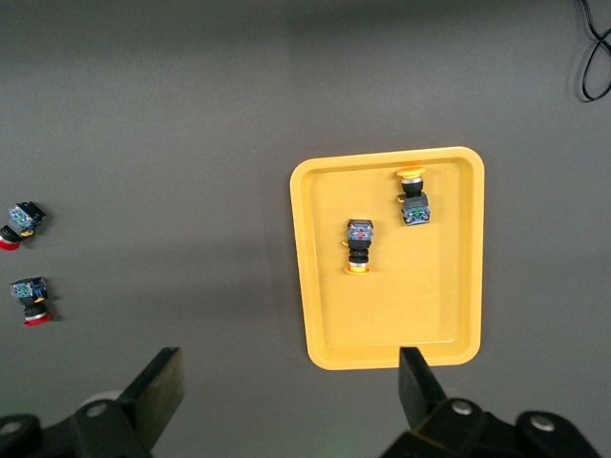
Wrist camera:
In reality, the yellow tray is 10.4 inches wide.
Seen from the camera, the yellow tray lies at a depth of 22.8 inches.
